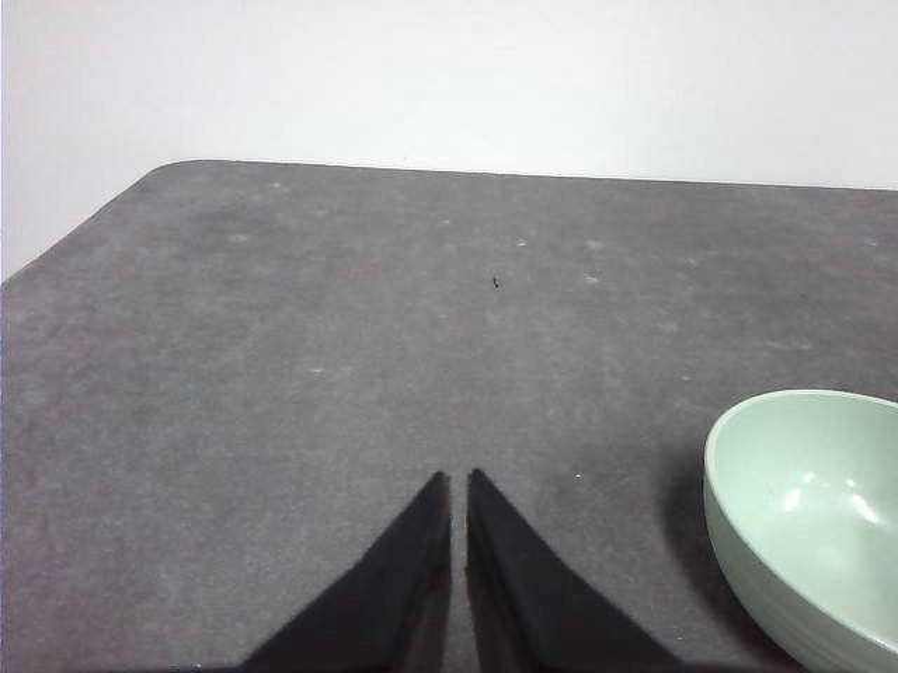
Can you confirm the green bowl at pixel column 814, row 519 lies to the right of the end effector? Yes
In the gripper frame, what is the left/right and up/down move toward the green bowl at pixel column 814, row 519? The gripper should go 15.7 cm right and 10.5 cm down.
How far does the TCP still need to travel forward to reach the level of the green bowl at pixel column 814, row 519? About 13.3 cm, forward only.
